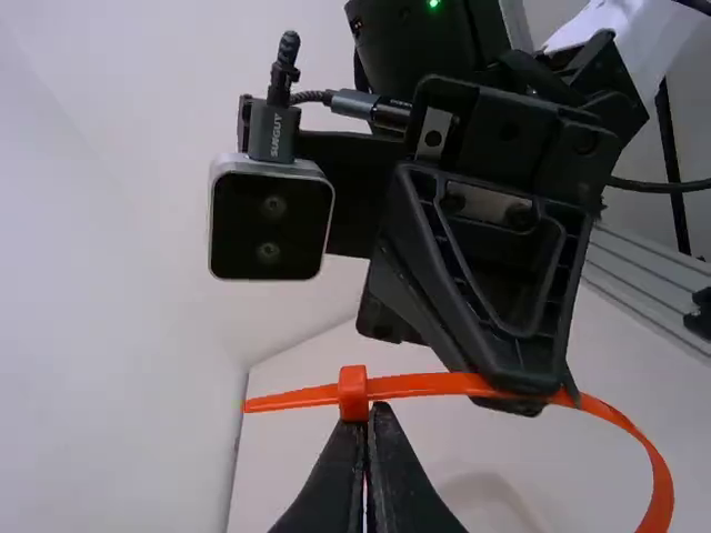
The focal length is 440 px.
Has point (x=599, y=362) got more than 0.75 m of space between it and the camera? Answer yes or no.
=> No
What is the true 3D distance from point (x=649, y=483) to point (x=364, y=269)?
=> ~0.632 m
the depth at point (x=364, y=269)?
=> ~0.953 m
From the camera's viewpoint, is point (x=279, y=61) closer in than point (x=676, y=490)? Answer yes or no.
=> Yes
Seen from the camera, which is farther off, point (x=156, y=388) or point (x=649, y=483)?
=> Point (x=156, y=388)
In three-dimensional space, how far apart are point (x=676, y=490) and point (x=156, y=388)?
=> ~0.666 m
What distance is there between point (x=27, y=422) and point (x=599, y=362)?
=> ~0.681 m
